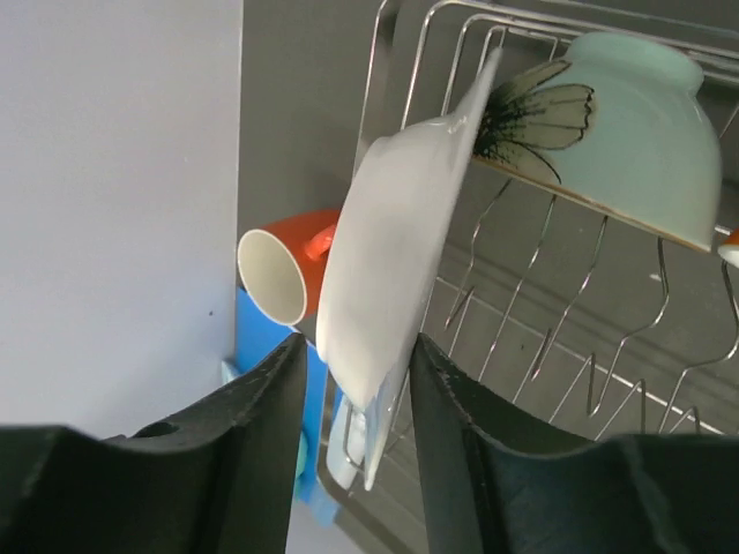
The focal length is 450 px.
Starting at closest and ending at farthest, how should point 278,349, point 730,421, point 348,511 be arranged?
point 278,349, point 730,421, point 348,511

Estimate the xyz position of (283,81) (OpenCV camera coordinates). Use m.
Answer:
(-0.078, -0.181, 0.409)

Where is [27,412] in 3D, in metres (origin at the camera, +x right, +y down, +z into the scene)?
(-0.355, 0.137, 0.464)

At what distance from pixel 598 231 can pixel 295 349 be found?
234mm

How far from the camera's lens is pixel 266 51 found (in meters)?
0.408

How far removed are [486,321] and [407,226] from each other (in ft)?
0.808

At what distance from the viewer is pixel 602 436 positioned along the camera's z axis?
13.23 inches

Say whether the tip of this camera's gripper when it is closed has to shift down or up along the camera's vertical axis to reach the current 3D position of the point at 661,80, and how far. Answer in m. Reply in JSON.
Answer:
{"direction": "up", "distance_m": 0.092}

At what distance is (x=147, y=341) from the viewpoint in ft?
1.772

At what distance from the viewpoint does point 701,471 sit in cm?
3.2

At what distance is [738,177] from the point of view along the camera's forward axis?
229 millimetres

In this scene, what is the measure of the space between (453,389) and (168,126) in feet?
1.376

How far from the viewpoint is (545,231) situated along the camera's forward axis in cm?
30.4

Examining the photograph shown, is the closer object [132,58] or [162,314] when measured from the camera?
[132,58]

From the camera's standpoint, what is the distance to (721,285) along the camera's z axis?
0.251 m

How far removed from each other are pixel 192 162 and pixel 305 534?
0.620 metres

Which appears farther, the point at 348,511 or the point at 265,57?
the point at 348,511

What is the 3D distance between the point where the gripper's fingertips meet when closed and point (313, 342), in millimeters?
391

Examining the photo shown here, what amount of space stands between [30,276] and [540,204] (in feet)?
1.400

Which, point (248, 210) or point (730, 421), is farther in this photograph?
point (248, 210)

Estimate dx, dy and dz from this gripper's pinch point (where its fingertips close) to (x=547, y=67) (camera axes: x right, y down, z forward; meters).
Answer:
(0.080, -0.111, 0.042)

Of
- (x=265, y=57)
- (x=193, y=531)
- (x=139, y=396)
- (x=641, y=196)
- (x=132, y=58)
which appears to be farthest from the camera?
(x=139, y=396)

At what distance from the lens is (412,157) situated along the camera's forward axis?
0.470ft

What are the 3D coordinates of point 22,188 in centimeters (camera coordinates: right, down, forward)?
(-27.5, -7.3, 35.5)

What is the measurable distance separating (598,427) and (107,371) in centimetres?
50.7

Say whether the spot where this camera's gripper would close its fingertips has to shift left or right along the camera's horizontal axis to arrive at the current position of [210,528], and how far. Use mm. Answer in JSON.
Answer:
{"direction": "left", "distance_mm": 18}

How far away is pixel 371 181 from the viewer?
0.157 m
